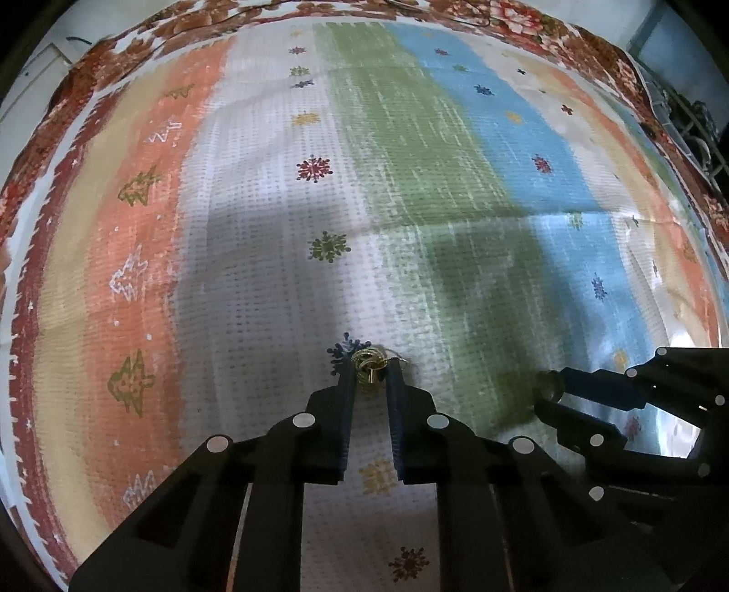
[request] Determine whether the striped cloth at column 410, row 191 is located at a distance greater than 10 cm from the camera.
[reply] Yes
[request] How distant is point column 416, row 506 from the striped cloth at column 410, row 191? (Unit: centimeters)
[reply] ~18 cm
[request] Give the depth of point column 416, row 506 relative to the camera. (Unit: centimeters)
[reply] ~11 cm
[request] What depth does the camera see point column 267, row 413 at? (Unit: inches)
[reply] ~5 in
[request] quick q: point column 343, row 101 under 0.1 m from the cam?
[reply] No
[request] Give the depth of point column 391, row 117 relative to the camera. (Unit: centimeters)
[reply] ~19 cm
